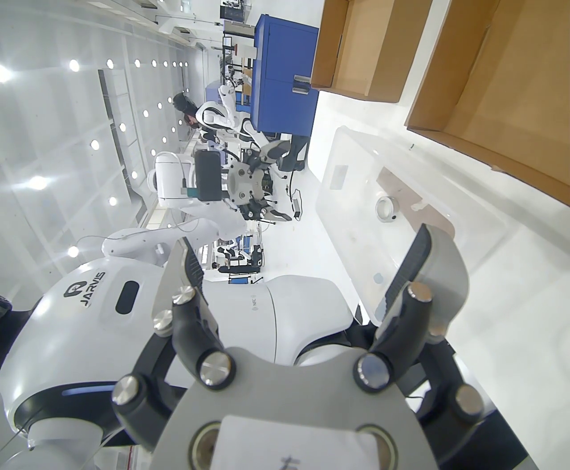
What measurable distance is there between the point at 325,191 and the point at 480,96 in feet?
0.949

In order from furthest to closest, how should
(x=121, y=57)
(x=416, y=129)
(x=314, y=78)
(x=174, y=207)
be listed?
(x=121, y=57), (x=314, y=78), (x=174, y=207), (x=416, y=129)

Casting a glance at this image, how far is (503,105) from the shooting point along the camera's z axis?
0.737 feet

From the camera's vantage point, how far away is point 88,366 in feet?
0.846

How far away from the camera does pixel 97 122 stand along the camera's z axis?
11.676 feet

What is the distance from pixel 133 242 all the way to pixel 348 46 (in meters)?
0.736

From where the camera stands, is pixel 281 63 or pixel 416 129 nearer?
pixel 416 129

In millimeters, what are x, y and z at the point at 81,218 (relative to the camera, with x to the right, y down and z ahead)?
(-3597, -80, 3368)

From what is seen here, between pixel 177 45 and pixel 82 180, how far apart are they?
4863 millimetres

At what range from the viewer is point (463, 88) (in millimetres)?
262

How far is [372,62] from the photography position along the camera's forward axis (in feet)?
1.437

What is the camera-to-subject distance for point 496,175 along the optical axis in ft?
0.791

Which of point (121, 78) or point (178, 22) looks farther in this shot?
point (178, 22)

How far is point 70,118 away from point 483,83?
486.4cm

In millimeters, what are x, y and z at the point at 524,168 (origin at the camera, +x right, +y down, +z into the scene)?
(230, -53, 199)

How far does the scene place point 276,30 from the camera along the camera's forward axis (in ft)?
3.814

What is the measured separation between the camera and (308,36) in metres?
1.209

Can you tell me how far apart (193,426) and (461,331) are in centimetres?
35.6

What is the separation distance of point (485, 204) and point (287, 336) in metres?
0.396

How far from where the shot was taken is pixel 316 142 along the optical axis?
70.0cm

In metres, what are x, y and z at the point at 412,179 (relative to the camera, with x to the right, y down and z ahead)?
(0.141, -0.051, 0.247)

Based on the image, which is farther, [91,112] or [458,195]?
[91,112]

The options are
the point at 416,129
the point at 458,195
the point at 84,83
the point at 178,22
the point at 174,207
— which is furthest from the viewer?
the point at 178,22
